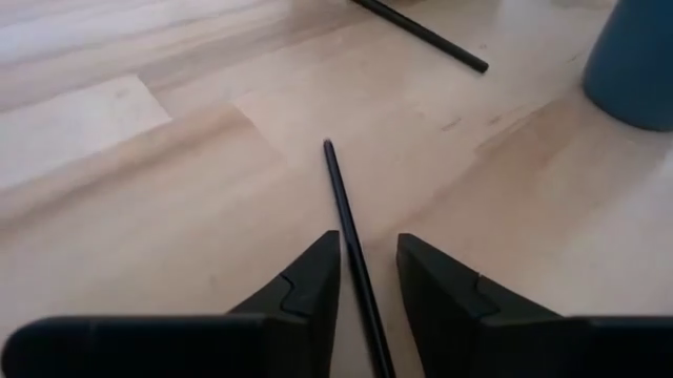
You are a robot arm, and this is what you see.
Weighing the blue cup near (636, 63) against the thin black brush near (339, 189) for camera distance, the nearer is the thin black brush.
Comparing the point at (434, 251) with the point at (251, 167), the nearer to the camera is the point at (434, 251).
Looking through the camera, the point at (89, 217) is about 103mm away.
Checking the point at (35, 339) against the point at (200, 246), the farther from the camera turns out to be the point at (200, 246).
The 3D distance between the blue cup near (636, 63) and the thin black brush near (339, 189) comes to 140mm.
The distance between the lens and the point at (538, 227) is 116mm.
